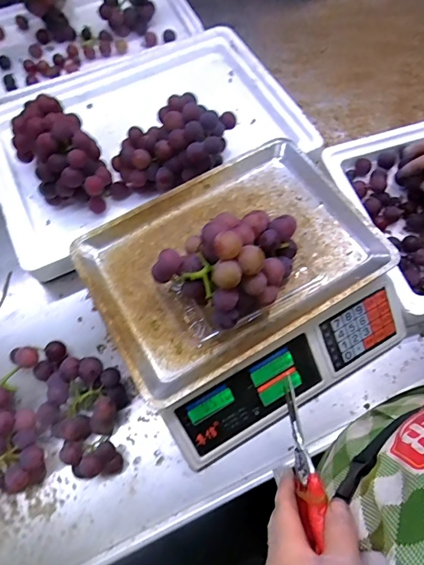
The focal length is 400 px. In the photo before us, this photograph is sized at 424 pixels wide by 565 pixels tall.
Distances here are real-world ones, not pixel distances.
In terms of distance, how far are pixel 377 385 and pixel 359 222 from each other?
211 mm

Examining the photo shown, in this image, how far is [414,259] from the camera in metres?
0.55

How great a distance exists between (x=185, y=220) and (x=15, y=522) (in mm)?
417

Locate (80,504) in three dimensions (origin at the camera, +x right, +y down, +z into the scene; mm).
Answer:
(-157, 265, 481)

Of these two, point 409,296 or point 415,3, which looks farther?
point 415,3

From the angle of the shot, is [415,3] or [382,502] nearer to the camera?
[382,502]

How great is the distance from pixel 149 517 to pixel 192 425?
121mm

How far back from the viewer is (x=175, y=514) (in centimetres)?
47.2

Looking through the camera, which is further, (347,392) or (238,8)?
(238,8)

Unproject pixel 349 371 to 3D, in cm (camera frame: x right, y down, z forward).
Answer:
(17.9, 11.6, 52.2)

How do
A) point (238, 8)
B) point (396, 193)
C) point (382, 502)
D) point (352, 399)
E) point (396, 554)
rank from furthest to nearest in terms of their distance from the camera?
point (238, 8) → point (396, 193) → point (352, 399) → point (382, 502) → point (396, 554)

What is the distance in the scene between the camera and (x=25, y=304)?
59.3 cm

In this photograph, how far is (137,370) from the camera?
0.44 meters

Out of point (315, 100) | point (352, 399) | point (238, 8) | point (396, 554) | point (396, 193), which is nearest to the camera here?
point (396, 554)

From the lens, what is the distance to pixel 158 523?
1.537 ft

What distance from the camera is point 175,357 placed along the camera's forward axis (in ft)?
1.49

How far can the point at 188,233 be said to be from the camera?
1.709 feet

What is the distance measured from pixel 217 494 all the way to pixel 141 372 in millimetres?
183

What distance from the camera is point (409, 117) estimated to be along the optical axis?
67.1 centimetres

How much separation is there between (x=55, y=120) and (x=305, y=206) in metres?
0.36

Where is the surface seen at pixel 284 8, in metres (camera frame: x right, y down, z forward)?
(0.138, -0.524, 0.770)

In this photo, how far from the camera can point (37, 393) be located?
53.5 centimetres

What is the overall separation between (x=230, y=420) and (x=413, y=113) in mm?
579
